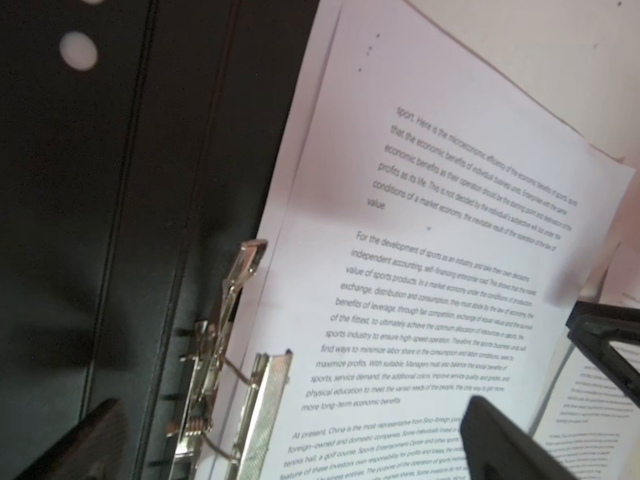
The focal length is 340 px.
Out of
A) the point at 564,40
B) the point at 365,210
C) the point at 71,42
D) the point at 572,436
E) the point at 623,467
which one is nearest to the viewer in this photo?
the point at 71,42

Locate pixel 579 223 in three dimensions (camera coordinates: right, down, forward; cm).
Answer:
(14.9, -0.9, 21.3)

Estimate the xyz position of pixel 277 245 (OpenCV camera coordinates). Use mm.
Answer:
(-15, 2, 116)

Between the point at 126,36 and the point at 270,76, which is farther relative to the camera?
the point at 270,76

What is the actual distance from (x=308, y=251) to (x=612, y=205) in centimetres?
21.5

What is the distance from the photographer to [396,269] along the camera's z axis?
0.149 metres

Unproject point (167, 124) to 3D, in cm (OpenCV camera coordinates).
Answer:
(-4.3, -3.0, 9.0)

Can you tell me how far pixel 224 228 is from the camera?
0.353 feet

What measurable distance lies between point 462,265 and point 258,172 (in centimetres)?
11.3

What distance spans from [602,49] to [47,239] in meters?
0.250

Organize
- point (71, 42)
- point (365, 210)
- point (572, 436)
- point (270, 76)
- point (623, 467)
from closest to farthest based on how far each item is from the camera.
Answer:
point (71, 42)
point (270, 76)
point (365, 210)
point (572, 436)
point (623, 467)

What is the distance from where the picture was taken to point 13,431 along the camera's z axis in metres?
0.093

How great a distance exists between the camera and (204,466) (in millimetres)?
125

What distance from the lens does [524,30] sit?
0.151 metres

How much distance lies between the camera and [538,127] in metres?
0.171

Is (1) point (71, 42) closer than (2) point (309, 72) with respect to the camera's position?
Yes

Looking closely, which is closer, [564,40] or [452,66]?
[452,66]

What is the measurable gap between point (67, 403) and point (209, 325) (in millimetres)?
48

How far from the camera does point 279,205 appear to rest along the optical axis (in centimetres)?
11.3

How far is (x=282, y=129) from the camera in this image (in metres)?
0.108

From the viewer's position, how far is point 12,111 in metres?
0.073

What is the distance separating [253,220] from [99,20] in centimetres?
6.5
